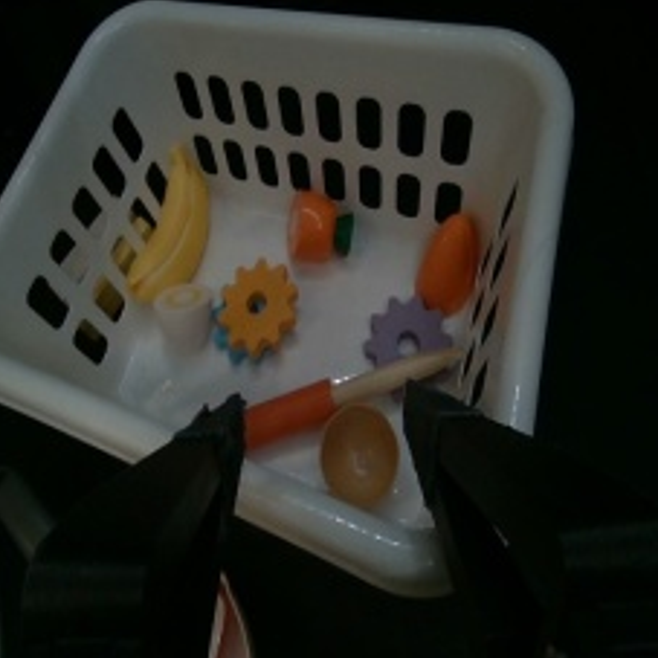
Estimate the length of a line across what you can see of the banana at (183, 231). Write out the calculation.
True span ~ 3.5 cm
Opposite edges: (158, 222), (207, 240)
Apparent span = sqrt((207 - 158)**2 + (240 - 222)**2) = 52 px
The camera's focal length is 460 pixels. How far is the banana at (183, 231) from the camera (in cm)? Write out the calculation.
Depth = focal length * true span / apparent span = 460 * 3.5 / 52 = 31.0 cm
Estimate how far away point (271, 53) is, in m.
0.250
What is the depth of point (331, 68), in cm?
24.3
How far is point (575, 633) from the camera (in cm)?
6.9
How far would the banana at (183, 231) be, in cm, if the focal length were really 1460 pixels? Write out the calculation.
Depth = focal length * true span / apparent span = 1460 * 3.5 / 52 = 98.3 cm
